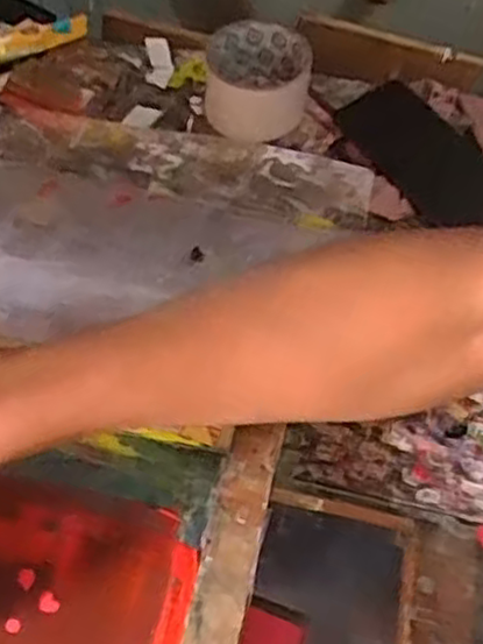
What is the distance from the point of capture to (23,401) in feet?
1.040

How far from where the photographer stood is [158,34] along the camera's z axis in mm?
725

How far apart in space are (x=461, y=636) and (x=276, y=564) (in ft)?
0.896

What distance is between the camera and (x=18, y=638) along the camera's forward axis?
40.2cm

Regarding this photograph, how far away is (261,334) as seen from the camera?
341 millimetres

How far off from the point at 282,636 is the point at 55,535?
14.1cm

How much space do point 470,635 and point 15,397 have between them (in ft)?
0.958

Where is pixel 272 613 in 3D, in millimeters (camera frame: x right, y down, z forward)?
(18, 163, 427)

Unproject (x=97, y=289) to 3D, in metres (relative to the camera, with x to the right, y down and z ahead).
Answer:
(-0.083, -0.017, 0.453)

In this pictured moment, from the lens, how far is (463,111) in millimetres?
675

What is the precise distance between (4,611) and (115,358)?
0.599 ft

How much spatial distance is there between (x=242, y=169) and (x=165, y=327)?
0.311m

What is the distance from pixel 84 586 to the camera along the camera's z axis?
42.3 centimetres

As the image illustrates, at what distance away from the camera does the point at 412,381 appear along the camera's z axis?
346 millimetres

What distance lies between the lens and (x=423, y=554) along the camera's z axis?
18.36 inches

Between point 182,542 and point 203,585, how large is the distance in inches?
2.07

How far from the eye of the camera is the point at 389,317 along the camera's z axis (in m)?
0.335

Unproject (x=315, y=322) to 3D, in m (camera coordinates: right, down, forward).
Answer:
(0.031, 0.002, 0.338)
